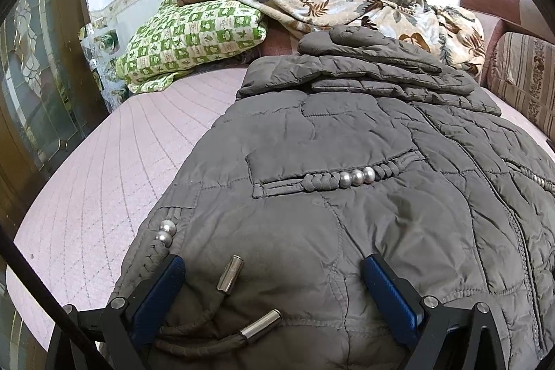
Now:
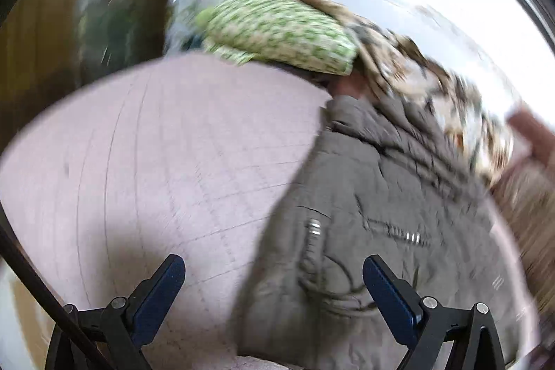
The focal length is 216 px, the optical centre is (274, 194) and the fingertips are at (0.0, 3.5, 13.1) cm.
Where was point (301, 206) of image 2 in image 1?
[159, 208]
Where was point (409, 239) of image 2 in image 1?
[352, 181]
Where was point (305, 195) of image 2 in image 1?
[169, 192]
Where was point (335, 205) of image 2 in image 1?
[206, 187]
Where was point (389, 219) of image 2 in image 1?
[301, 166]
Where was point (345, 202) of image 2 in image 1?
[226, 175]
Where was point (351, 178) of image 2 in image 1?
[243, 140]
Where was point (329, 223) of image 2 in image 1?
[191, 216]
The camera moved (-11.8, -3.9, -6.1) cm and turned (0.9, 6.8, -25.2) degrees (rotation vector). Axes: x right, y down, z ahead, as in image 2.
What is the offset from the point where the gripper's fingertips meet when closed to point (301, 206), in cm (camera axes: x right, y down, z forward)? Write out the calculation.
In image 1: (159, 208)
Lens distortion: large, but it mostly cancels out here
Without the rotation = (159, 208) rotated by (-0.9, -6.8, 25.2) degrees = (129, 153)
Disparity in x = 129 − 301 = -172 px
Pixels from centre = 129 − 274 = -145 px
Depth = (focal length × move right − pixels from centre × move ahead) ÷ disparity = (216 × (-11.8) − (-145) × (-6.1)) ÷ (-172) = (-2548.8 − 884.5) ÷ (-172) = -3433.3 ÷ (-172) = 20.0 cm
Right of the camera = (x − centre x) × depth ÷ focal length = (301 − 274) × 20.0 ÷ 216 = 2.5 cm
Down from the camera = (y − centre y) × depth ÷ focal length = (206 − 194) × 20.0 ÷ 216 = 1.1 cm
From the fingertips = (right, down, depth) − fingertips = (2.5, 1.1, 20.0) − (0.0, 3.5, 13.1) = (2.5, -2.4, 6.9) cm
Between the fingers? no
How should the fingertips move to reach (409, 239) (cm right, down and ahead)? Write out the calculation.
In image 1: (352, 181)
Lens distortion: too large to triangulate
Depth ≈ 20.3 cm
Right of the camera ≈ 15.1 cm
Down from the camera ≈ 5.1 cm
From the fingertips = (right, down, depth) − fingertips = (15.1, 5.1, 20.3) − (0.0, 3.5, 13.1) = (15.1, 1.6, 7.2) cm
Between the fingers? no
